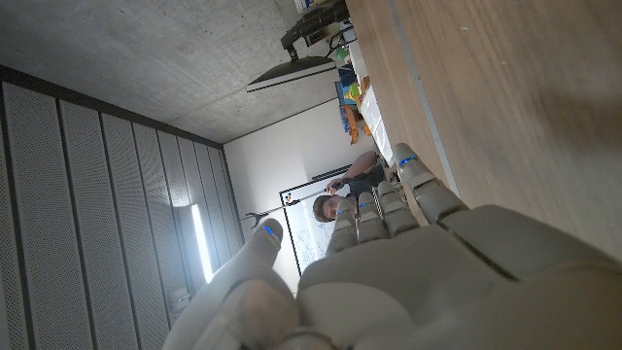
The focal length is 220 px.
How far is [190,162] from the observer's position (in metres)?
2.01

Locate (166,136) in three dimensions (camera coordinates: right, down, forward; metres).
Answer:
(-1.243, -0.386, 1.842)

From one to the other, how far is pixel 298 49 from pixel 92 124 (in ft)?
4.53

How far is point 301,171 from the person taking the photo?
2371 mm

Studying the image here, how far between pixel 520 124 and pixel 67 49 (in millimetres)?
1697

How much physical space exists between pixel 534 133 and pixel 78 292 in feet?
5.40

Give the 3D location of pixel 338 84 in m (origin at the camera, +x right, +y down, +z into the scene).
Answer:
(0.190, -0.669, 1.541)

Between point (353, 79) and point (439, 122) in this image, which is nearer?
point (439, 122)

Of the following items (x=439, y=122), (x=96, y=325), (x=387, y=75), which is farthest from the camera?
(x=96, y=325)

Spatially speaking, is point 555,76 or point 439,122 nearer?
point 555,76

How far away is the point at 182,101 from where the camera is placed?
1.66 m

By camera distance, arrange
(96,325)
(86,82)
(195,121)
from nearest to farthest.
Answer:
(96,325) → (86,82) → (195,121)

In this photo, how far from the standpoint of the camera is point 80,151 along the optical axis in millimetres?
1223

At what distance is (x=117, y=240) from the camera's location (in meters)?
1.27

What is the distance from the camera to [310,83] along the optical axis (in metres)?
1.96

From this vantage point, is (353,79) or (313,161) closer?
(353,79)

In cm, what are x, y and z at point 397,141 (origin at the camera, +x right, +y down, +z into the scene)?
(16.9, -8.0, 42.5)

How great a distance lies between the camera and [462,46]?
6.11 inches

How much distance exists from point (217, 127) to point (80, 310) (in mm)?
1594

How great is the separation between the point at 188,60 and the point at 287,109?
1083mm

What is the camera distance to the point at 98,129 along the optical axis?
53.07 inches

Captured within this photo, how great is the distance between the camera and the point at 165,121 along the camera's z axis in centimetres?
182.6

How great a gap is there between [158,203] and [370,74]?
1.71 metres
